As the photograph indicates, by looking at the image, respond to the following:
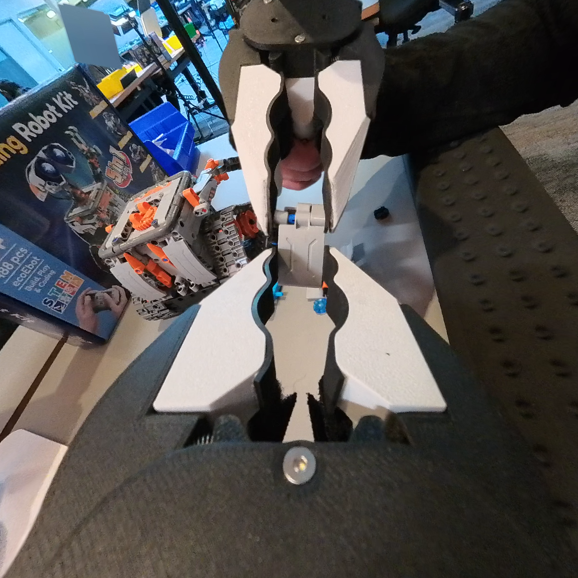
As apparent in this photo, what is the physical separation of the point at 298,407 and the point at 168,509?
187mm

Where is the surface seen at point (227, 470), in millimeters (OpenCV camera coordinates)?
(-11, 32, 51)

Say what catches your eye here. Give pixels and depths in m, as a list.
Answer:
- pale table [374,199]: 0.312 m
- connector [306,215]: 0.136 m

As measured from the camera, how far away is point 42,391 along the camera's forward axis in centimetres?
37.8

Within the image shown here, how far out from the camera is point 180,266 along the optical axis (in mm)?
260

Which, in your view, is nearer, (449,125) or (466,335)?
(466,335)

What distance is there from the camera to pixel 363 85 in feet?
0.464

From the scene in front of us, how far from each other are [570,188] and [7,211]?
62.37 inches

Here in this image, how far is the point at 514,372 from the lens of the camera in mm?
157

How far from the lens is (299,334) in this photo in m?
0.257

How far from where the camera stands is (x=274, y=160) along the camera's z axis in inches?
5.71

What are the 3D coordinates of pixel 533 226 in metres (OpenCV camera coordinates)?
(0.188, -0.049, 0.196)

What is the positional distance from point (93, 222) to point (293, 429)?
0.367 metres

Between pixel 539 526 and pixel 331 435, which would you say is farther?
pixel 331 435

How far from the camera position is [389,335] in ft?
0.263

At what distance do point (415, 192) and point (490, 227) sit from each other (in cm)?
8.7

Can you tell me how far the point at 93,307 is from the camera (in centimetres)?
36.3

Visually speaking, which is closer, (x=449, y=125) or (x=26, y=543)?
(x=26, y=543)
